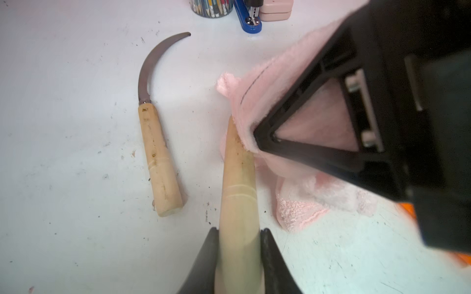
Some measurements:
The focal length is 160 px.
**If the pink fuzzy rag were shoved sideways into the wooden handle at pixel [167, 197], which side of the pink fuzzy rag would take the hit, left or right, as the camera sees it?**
left

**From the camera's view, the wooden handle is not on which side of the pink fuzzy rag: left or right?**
right

